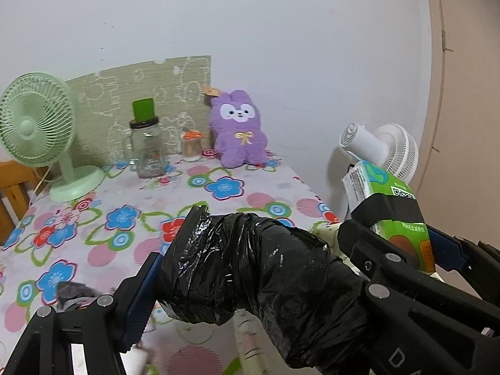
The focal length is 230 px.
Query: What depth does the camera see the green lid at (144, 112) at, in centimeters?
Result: About 45.7 centimeters from the camera.
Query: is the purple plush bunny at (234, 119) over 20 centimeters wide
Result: no
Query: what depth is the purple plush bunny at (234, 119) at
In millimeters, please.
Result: 538 millimeters or so.
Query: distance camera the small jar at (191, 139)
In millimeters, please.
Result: 544 millimeters or so.
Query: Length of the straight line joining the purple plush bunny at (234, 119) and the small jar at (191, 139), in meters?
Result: It's about 0.117 meters.
